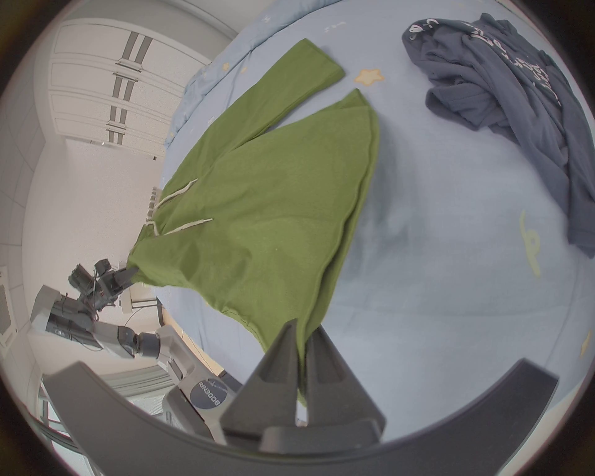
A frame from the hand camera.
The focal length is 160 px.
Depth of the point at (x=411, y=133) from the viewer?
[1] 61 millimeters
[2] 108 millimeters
2

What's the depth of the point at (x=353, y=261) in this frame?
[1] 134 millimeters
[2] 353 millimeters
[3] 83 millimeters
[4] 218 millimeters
1

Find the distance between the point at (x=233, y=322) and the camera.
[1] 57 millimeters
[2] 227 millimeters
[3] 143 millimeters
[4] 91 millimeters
2

